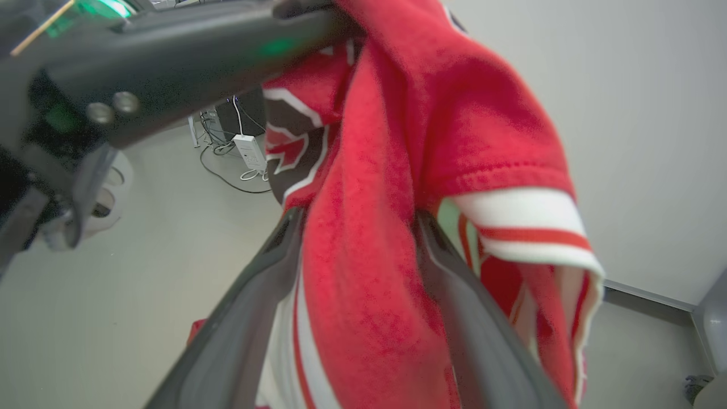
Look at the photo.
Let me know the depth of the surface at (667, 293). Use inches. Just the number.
21.2
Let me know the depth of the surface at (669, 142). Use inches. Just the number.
17.3
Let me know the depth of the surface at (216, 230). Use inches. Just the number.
39.9
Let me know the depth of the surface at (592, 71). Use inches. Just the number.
18.0
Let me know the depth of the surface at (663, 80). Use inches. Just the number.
16.1
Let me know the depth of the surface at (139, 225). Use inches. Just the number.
42.7
